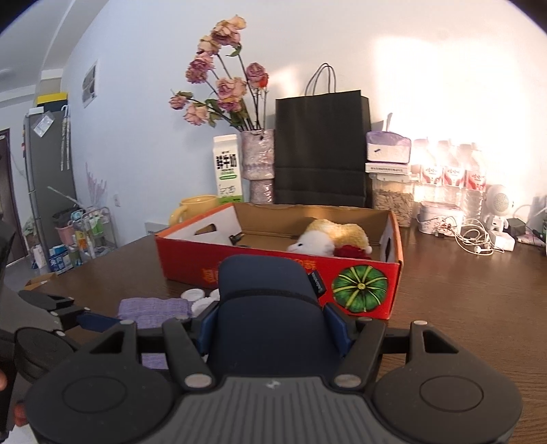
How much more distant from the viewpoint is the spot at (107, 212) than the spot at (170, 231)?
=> 123cm
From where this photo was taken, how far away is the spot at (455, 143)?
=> 49cm
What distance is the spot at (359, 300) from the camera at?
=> 26cm
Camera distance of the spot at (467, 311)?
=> 24cm
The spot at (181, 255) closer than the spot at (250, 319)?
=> No
